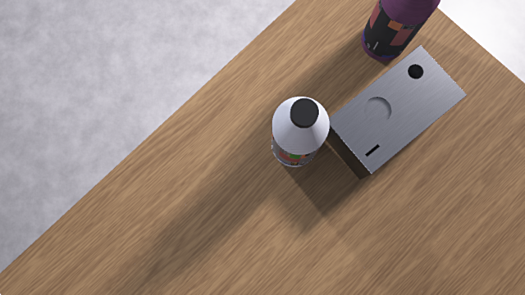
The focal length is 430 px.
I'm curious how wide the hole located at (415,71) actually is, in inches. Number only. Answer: 0.8
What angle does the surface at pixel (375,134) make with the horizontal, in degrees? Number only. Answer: 0
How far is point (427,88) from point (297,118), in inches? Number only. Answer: 8.8
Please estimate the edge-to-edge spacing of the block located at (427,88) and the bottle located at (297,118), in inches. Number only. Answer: 0.3
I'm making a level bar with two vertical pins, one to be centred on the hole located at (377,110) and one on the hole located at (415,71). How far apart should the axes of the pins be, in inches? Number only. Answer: 2.9
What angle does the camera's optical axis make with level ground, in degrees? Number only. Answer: 80
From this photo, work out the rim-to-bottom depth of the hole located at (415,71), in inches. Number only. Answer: 1.2
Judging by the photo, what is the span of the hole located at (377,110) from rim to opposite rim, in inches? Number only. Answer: 1.4
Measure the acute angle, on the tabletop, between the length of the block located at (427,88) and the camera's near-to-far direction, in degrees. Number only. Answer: 56
